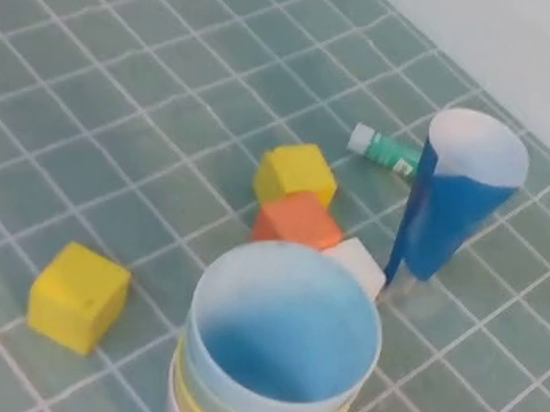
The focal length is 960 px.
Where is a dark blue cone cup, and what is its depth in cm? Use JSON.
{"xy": [474, 161], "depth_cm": 52.3}
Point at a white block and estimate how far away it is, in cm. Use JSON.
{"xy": [372, 272], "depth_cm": 56.9}
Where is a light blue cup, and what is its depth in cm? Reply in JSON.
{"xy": [283, 326], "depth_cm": 44.3}
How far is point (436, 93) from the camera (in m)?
0.75
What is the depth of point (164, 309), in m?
0.55
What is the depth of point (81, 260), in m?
0.50
